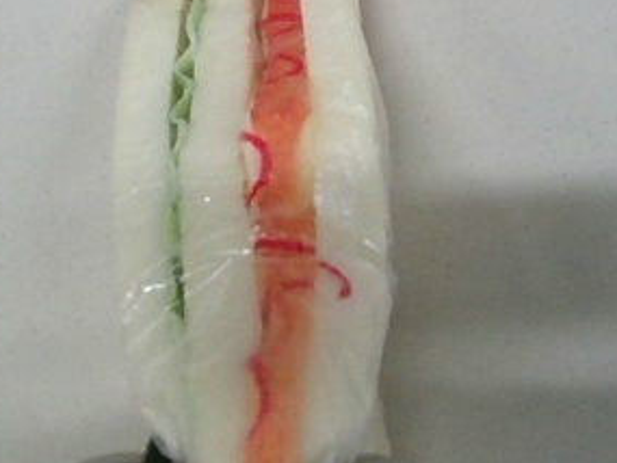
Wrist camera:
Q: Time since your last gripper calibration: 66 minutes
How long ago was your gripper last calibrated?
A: Your gripper was last calibrated 66 minutes ago.
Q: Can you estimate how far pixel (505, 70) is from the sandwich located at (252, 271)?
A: 3.5 inches.
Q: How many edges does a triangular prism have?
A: A triangular prism has nine edges.
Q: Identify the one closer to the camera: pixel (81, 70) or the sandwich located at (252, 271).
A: The sandwich located at (252, 271).
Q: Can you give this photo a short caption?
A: Close-up of a sandwich on a pale surface
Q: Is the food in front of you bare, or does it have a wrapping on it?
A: It is wrapped in clear plastic film.
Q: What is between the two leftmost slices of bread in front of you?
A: A thin green filling
